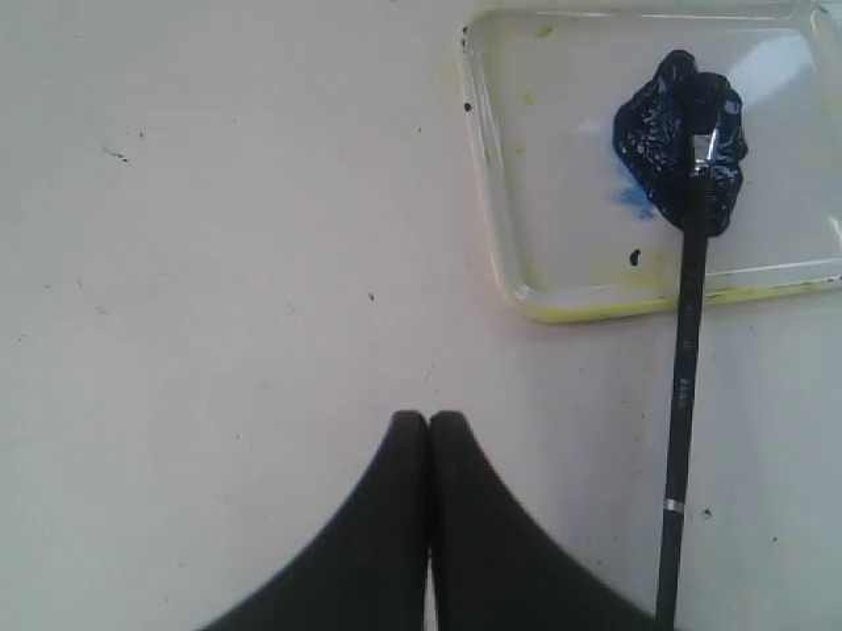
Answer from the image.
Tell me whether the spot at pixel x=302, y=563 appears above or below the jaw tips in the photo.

below

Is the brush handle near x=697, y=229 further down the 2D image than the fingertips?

no

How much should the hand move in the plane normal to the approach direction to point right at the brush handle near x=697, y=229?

15.3 cm to the right, 2.6 cm down

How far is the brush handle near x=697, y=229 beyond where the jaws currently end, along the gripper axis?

approximately 25.0 cm

